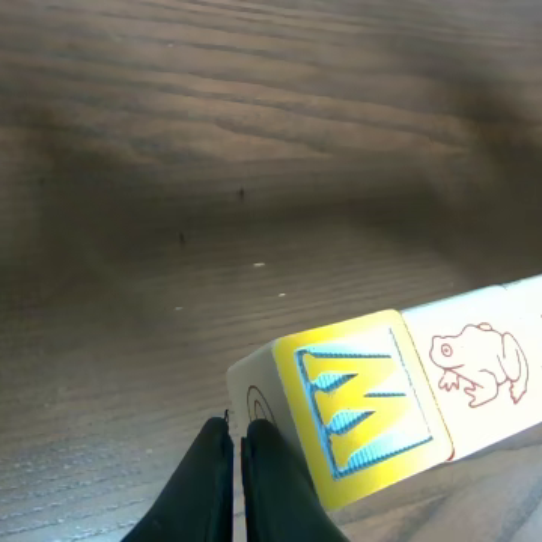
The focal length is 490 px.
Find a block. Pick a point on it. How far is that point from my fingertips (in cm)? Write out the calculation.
Where the fingertips would meet: at (235, 445), depth ≈ 9.5 cm
Block: at (337, 374), depth ≈ 8.9 cm
Forward = object depth − fingertip depth = 8.9 − 9.5 = -0.6 cm
Right of the fingertips ≈ 1.9 cm
Down from the fingertips ≈ -1.5 cm
Straight-line distance = √(forward² + right² + down²) = √((-0.6)² + 1.9² + (-1.5)²) = 2.5 cm
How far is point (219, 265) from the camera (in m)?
0.22
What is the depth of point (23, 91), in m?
0.21
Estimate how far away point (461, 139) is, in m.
0.30
